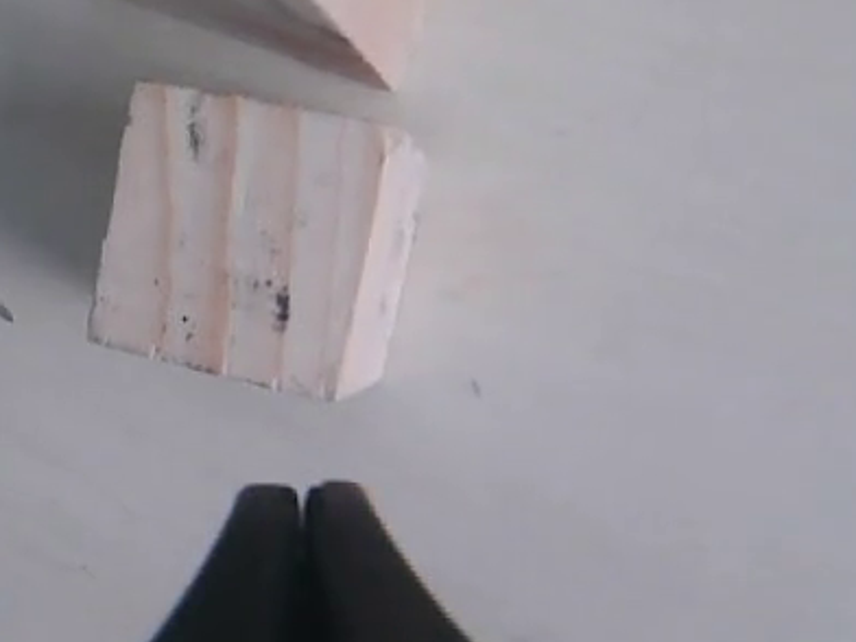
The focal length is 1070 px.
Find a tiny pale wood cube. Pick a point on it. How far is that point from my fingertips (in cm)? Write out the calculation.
Where the fingertips would meet: pixel (303, 567), depth ≈ 12.0 cm
Tiny pale wood cube: pixel (260, 230), depth ≈ 19.2 cm
Forward = object depth - fingertip depth = 19.2 - 12.0 = 7.2 cm
Right of the fingertips ≈ -0.7 cm
Down from the fingertips ≈ -4.0 cm
Distance = √(forward² + right² + down²) = √(7.2² + (-0.7)² + (-4.0)²) = 8.3 cm
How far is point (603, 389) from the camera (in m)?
0.224
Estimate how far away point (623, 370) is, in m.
0.223
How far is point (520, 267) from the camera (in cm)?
22.9
